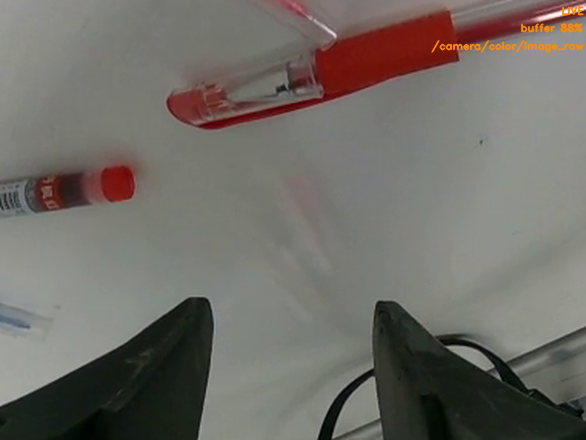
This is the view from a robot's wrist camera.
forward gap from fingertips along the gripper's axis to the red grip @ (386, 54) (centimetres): 3
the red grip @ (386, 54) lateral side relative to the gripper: right
